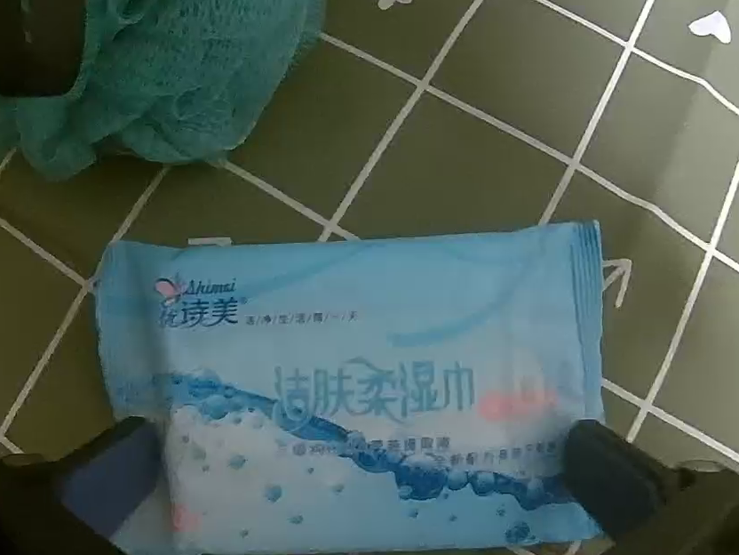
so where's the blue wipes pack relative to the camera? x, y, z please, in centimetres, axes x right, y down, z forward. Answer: -0.2, 2.7, 14.0
